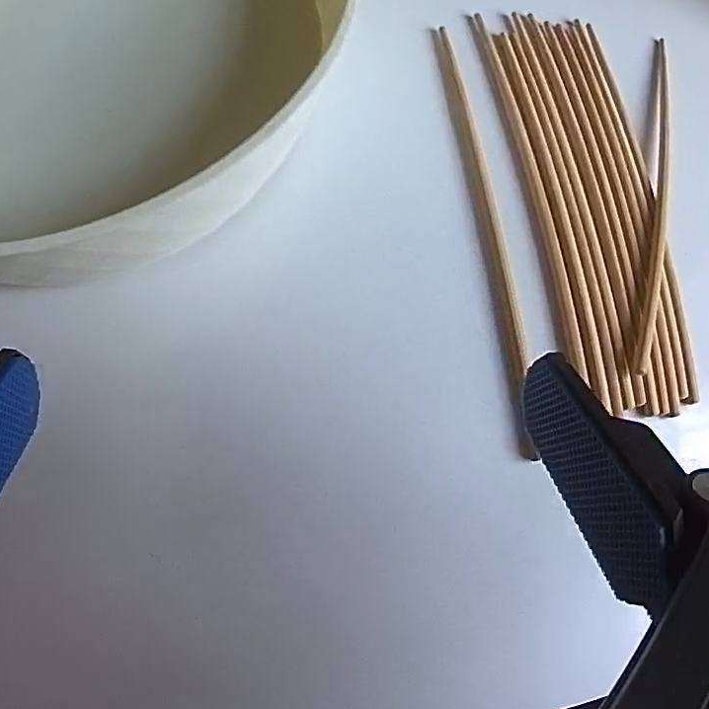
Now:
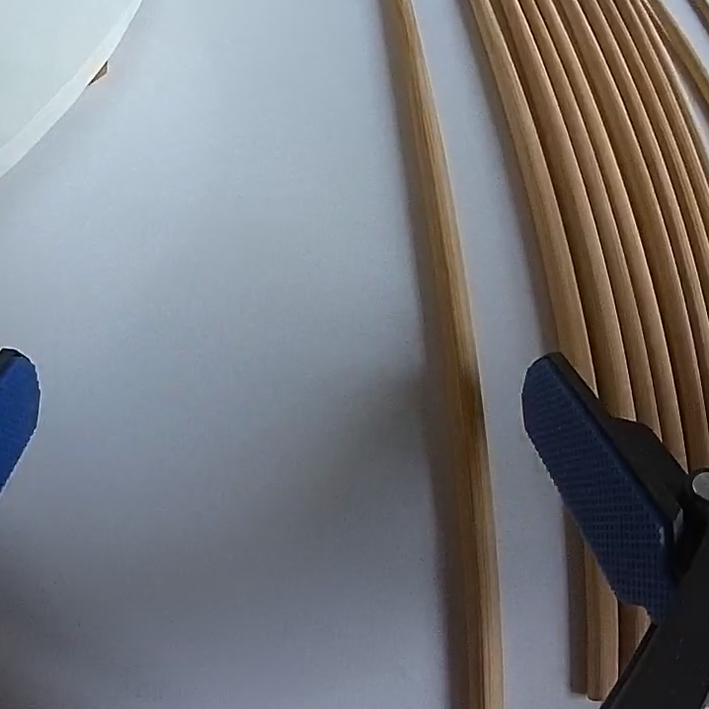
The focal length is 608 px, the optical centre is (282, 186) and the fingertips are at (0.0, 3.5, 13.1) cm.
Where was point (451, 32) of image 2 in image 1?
[483, 92]
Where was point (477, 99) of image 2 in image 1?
[503, 144]
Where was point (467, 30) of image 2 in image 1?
[491, 89]
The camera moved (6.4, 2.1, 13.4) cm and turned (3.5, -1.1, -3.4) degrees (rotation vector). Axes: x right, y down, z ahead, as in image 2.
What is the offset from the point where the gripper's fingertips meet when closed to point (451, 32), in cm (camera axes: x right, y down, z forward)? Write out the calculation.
Match in image 1: (483, 92)
Lens distortion: small
Without the rotation = (483, 92) rotated by (-3.5, 1.1, 3.4) degrees = (499, 142)
Disparity in y = 142 - 32 = 110 px
Pixels from centre = 142 - 186 = -44 px
Depth = (focal length * move down - pixels from centre * move ahead) / disparity = (608 * 2.1 - (-44) * 13.4) / 110 = (1276.8 - (-589.6)) / 110 = 1866.4 / 110 = 17.0 cm
Right of the camera ≈ 5.0 cm
Down from the camera ≈ -4.5 cm
From the fingertips = (right, down, depth) - fingertips = (5.0, -4.5, 17.0) - (0.0, 3.5, 13.1) = (5.0, -8.0, 3.9) cm
Between the fingers? no
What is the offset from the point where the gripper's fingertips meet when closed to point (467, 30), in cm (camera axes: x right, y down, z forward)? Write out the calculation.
Match in image 1: (491, 89)
Lens distortion: small
Without the rotation = (491, 89) rotated by (-3.5, 1.1, 3.4) degrees = (507, 139)
Disparity in y = 139 - 30 = 109 px
Pixels from centre = 139 - 186 = -47 px
Depth = (focal length * move down - pixels from centre * move ahead) / disparity = (608 * 2.1 - (-47) * 13.4) / 109 = (1276.8 - (-629.8)) / 109 = 1906.6 / 109 = 17.5 cm
Right of the camera ≈ 5.7 cm
Down from the camera ≈ -4.8 cm
From the fingertips = (right, down, depth) - fingertips = (5.7, -4.8, 17.5) - (0.0, 3.5, 13.1) = (5.7, -8.3, 4.4) cm
Between the fingers? no
